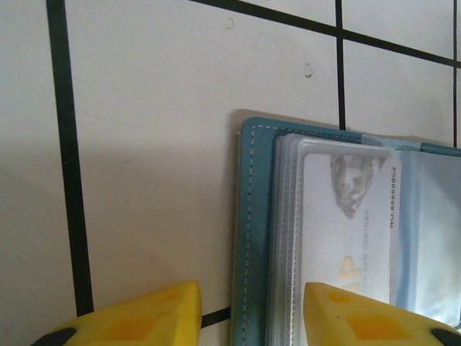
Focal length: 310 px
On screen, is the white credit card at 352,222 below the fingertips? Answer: No
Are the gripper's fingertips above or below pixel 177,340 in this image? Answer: Above
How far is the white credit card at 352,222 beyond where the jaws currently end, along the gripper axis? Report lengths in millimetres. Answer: 27 mm
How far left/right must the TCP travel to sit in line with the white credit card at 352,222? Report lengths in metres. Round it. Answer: Right by 0.04 m
